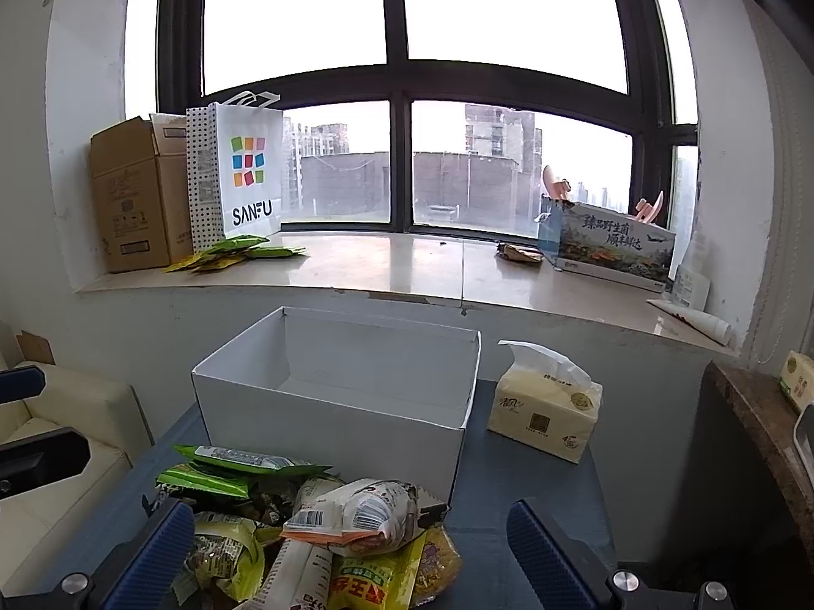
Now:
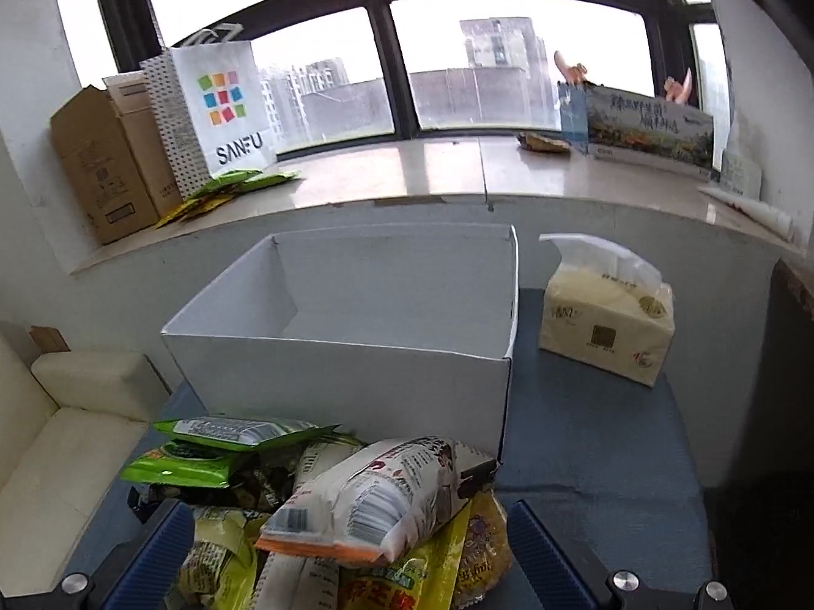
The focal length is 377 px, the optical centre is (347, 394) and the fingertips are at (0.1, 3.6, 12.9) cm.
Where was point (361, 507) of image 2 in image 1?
[364, 509]
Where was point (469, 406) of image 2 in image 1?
[428, 463]
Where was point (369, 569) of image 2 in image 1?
[352, 568]
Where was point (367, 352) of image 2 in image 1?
[356, 413]
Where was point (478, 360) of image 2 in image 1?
[440, 428]
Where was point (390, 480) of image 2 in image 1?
[380, 497]
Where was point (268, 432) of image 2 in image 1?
[283, 462]
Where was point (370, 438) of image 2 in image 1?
[353, 478]
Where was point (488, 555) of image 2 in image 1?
[438, 569]
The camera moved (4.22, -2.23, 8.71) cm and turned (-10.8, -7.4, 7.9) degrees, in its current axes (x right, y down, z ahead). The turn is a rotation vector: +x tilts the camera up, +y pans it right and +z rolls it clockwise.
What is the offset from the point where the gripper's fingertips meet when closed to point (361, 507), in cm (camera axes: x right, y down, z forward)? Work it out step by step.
Same point in image 1: (364, 509)
Lens distortion: small
With the camera's turn undone = (364, 509) rotated by (10.8, 7.4, -7.9) degrees = (422, 429)
Disparity in y = 429 - 507 = -78 px
Pixels from centre = 429 - 394 = 35 px
Depth = (focal length · move down - pixels from centre · move ahead) / disparity = (377 · (-2.23) - 35 · 8.71) / (-78) = (-840.71 - 304.85) / (-78) = -1145.56 / (-78) = 14.7 cm
Right of the camera = (x - centre x) · depth / focal length = (361 - 347) · 14.7 / 377 = 0.5 cm
Down from the camera = (y - centre y) · depth / focal length = (507 - 394) · 14.7 / 377 = 4.4 cm
From the fingertips = (right, down, depth) - fingertips = (0.5, 4.4, 14.7) - (0.1, 3.6, 12.9) = (0.4, 0.8, 1.8) cm
Between the fingers? maybe
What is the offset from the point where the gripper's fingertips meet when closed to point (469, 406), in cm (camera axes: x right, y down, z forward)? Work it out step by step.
Same point in image 1: (428, 463)
Lens distortion: small
With the camera's turn undone = (428, 463) rotated by (10.8, 7.4, -7.9) degrees = (483, 377)
Disparity in y = 377 - 406 = -29 px
Pixels from centre = 377 - 394 = -17 px
Depth = (focal length · move down - pixels from centre · move ahead) / disparity = (377 · (-2.23) - (-17) · 8.71) / (-29) = (-840.71 - (-148.07)) / (-29) = -692.64 / (-29) = 23.9 cm
Right of the camera ≈ 8.0 cm
Down from the camera ≈ 0.8 cm
From the fingertips = (right, down, depth) - fingertips = (8.0, 0.8, 23.9) - (0.1, 3.6, 12.9) = (7.9, -2.8, 11.0) cm
Between the fingers? no
